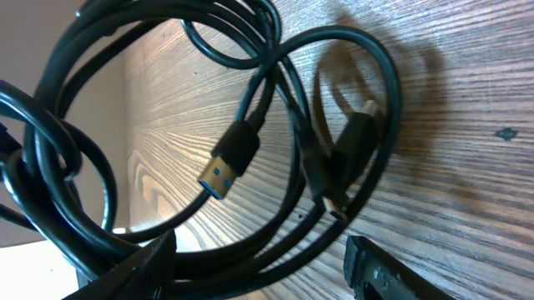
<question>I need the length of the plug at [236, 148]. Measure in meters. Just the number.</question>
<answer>0.036</answer>
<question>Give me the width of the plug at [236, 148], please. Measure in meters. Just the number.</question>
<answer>0.017</answer>
